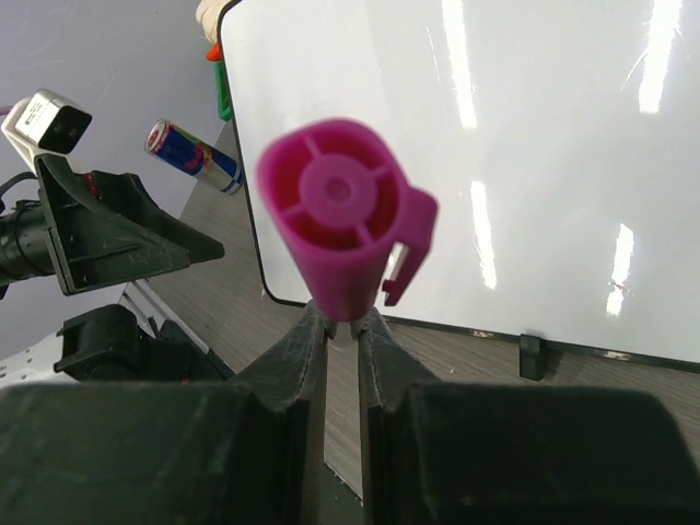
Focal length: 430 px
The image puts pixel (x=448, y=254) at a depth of 30.1 cm.
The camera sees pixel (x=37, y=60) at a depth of 61.4 cm.
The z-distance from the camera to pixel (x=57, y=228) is 29.8 cm.
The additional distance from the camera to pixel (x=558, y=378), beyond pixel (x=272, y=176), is 22.7 cm.
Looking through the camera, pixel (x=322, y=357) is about 10.1 cm away.
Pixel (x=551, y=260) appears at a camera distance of 25.3 cm.
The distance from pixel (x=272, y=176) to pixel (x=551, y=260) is 23.5 cm.
